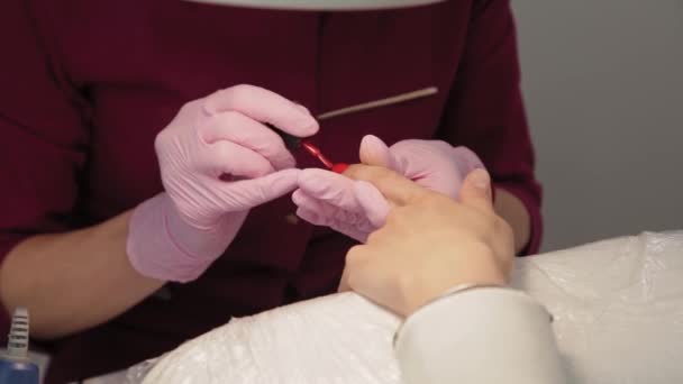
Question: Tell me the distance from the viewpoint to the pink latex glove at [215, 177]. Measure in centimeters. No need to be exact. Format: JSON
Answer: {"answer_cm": 108}

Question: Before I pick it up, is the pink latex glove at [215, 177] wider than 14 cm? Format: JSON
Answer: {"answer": false}

